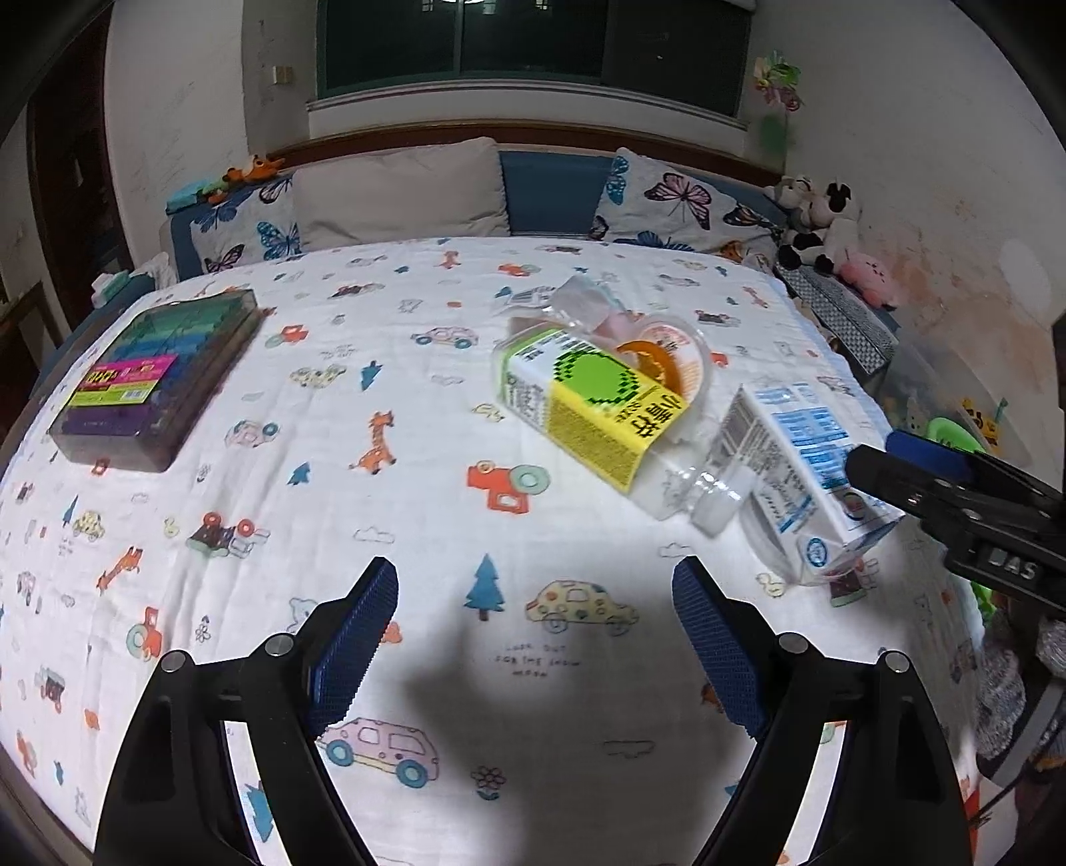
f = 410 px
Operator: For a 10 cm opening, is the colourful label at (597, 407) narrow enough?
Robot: Yes.
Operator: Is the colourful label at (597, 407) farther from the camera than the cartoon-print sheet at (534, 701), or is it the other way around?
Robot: The colourful label.
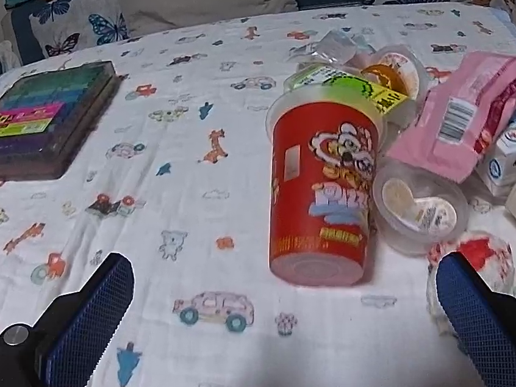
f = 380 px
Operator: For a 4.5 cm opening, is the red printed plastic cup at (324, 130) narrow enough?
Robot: No.
